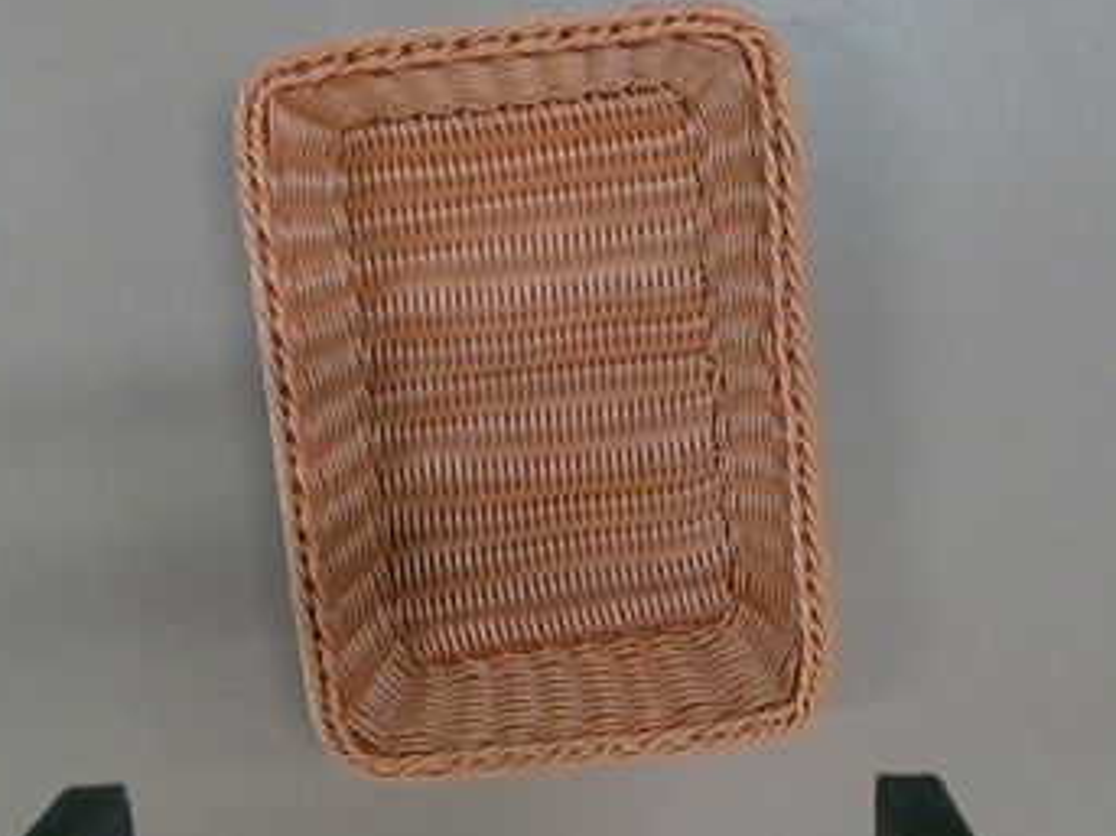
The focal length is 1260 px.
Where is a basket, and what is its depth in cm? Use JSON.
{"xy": [528, 274], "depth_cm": 61.4}
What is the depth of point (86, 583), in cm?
64.0
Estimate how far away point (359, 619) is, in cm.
60.9
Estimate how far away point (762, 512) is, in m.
0.607
